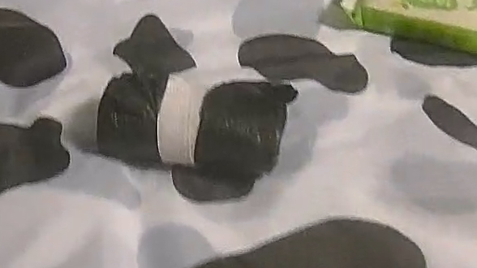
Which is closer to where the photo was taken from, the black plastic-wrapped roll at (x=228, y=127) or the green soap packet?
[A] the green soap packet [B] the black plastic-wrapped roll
[B]
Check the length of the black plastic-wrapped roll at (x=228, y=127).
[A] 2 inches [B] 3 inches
[B]
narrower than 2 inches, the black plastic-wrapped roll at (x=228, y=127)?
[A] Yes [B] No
[A]
